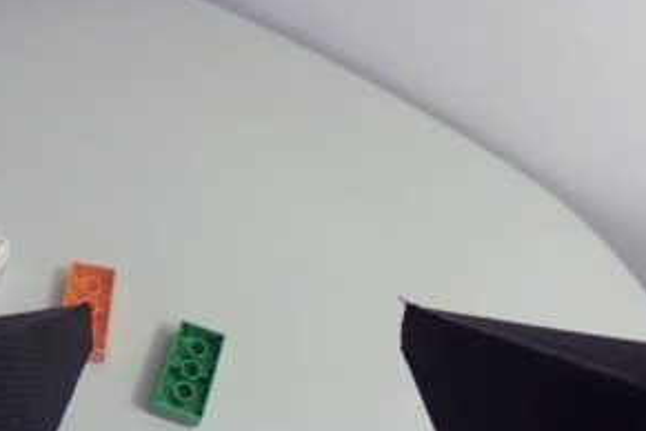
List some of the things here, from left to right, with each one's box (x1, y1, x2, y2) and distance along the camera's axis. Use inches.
- orange toy brick: [62, 262, 115, 362], 12.8 in
- green toy brick: [151, 322, 224, 427], 12.0 in

